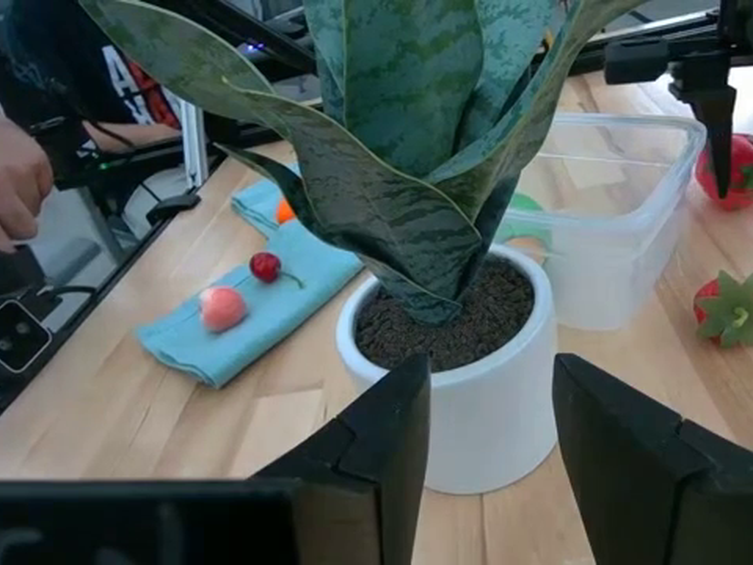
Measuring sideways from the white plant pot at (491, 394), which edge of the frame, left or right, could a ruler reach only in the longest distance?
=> left
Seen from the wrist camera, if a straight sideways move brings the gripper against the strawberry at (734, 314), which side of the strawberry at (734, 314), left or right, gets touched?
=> left
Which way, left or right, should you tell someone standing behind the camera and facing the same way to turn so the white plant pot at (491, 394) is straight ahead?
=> right
